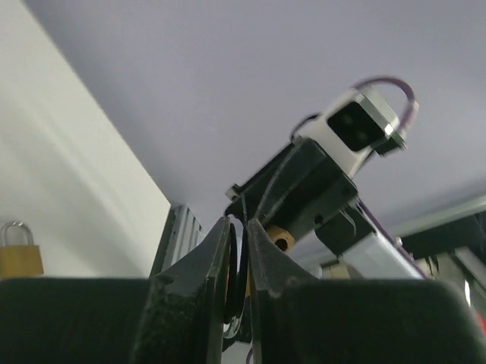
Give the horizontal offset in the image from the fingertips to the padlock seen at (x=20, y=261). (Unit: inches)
Left: 8.2 in.
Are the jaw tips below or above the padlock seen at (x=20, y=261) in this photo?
Above.
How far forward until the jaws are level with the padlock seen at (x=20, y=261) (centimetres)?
About 4.2 cm.
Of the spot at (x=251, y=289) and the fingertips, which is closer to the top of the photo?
The fingertips.
